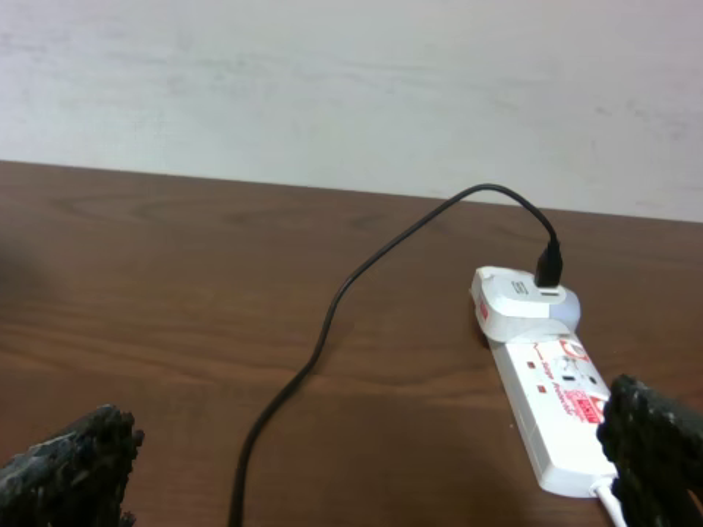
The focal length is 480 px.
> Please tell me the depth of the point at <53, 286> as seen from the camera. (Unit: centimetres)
39.8
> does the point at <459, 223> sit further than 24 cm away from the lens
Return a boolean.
true
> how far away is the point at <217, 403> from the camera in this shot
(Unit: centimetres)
30.7
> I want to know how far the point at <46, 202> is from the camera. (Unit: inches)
20.6
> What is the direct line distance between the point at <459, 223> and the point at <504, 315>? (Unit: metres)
0.250
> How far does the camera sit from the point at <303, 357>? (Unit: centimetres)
35.0
